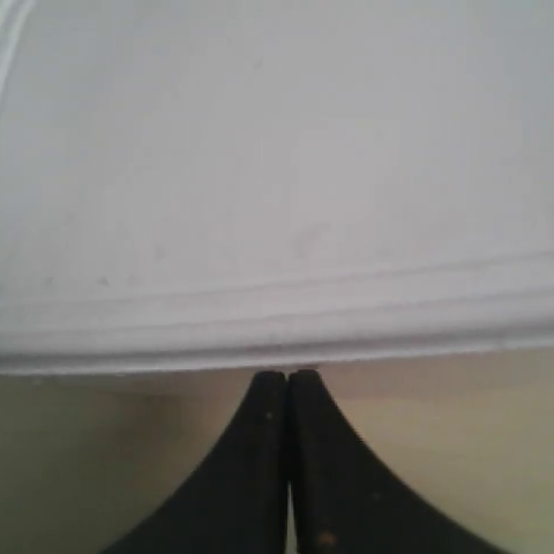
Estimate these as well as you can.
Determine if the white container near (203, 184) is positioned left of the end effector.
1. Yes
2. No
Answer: 1
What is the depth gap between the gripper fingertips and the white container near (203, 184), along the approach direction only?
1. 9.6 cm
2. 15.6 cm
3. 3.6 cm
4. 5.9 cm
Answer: 3
